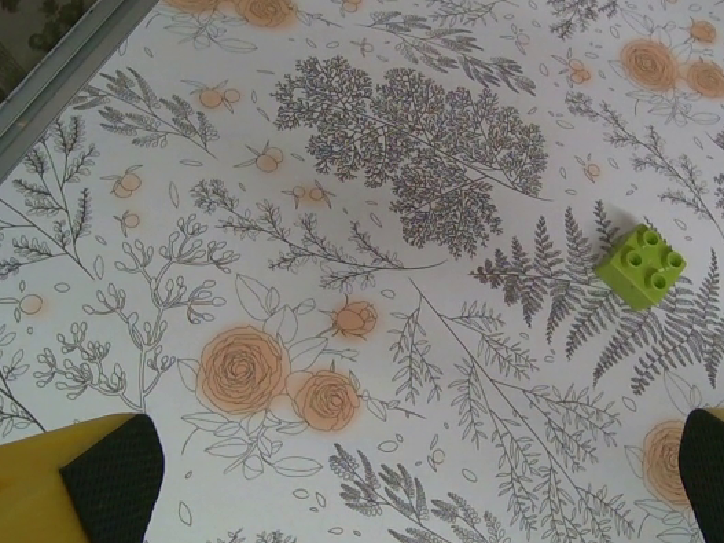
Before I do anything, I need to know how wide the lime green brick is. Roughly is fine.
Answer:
4 cm.
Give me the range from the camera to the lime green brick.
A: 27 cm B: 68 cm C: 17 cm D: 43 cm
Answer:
A
